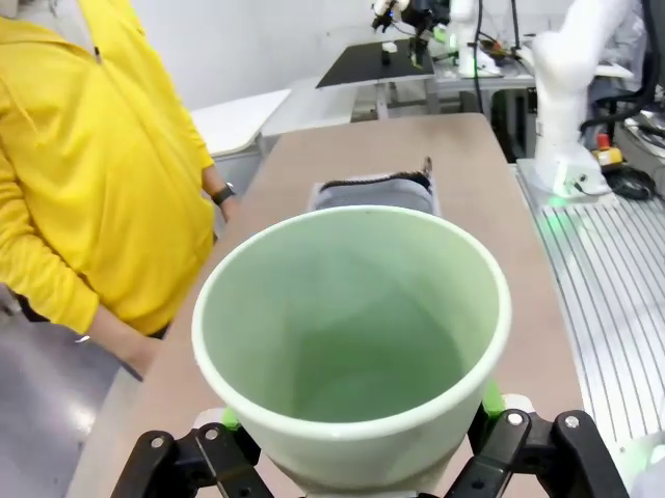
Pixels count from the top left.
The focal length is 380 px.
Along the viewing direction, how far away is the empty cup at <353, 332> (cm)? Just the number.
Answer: 14.5
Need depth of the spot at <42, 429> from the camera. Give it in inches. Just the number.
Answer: 53.6
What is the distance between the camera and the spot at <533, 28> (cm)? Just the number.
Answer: 237.2
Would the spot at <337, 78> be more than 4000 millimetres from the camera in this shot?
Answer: no
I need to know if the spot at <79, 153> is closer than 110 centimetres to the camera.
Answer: yes
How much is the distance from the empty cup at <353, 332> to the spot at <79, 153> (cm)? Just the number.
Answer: 53.6
